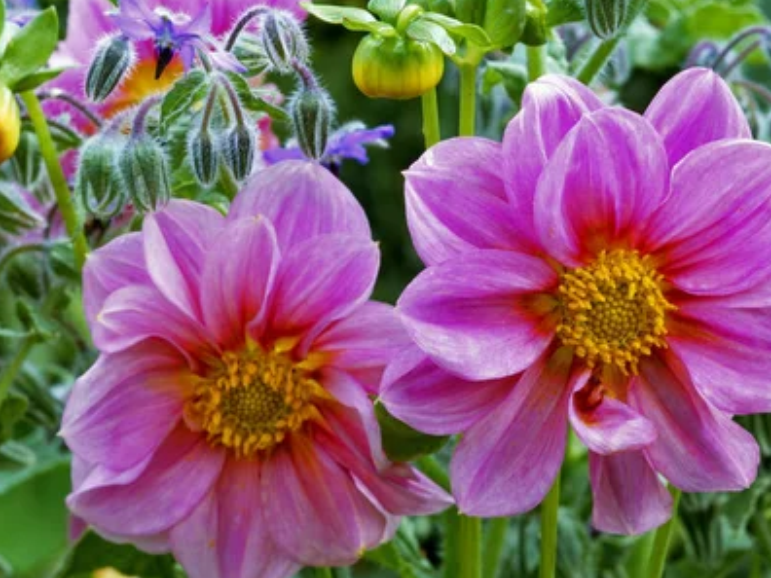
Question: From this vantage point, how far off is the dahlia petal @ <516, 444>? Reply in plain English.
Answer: It's about 52.7 centimeters away.

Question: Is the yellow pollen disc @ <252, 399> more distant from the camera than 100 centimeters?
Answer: Nope.

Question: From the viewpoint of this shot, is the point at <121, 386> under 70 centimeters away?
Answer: Yep.

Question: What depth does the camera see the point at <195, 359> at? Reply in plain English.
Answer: 55.3 centimeters from the camera.

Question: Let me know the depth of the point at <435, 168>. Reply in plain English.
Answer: Roughly 51.8 centimeters from the viewpoint.

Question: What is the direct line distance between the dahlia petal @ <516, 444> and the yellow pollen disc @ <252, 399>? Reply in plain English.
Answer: Roughly 5.6 centimeters in a straight line.

